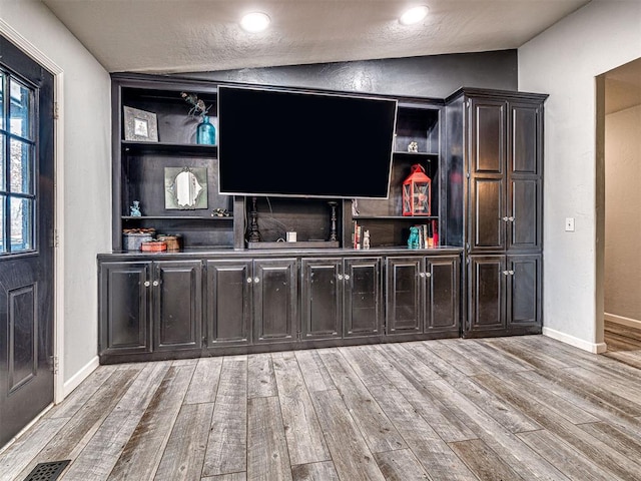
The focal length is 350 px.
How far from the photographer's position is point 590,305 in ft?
10.1

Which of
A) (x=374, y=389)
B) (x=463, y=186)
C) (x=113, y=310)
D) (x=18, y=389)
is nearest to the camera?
(x=18, y=389)

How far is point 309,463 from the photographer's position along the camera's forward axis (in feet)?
5.32

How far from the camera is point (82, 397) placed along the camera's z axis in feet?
7.43

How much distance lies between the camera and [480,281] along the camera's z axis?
340 cm

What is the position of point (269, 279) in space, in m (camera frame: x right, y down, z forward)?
(-0.43, 0.33, 3.04)

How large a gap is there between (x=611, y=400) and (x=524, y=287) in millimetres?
1429

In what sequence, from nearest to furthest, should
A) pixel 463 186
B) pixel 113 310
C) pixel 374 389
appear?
pixel 374 389
pixel 113 310
pixel 463 186

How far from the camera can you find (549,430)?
187 cm

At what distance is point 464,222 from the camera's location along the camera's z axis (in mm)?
3379

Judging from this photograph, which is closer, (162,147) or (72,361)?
(72,361)

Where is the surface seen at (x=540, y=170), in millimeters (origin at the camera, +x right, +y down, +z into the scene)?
(2167, -686, 3492)

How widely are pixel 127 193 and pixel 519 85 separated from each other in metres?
4.18

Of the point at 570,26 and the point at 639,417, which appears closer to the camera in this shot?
the point at 639,417

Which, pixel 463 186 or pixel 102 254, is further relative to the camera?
pixel 463 186

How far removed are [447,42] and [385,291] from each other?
2450mm

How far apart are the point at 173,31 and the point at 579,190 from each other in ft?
11.7

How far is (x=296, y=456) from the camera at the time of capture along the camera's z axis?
1.67 meters

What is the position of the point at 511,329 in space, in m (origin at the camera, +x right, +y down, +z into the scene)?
(1.87, 0.87, 3.48)

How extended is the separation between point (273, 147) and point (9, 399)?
7.98 feet

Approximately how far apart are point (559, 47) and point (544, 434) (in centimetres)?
340

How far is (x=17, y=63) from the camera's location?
1.82 meters

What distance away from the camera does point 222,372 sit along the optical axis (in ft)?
8.71
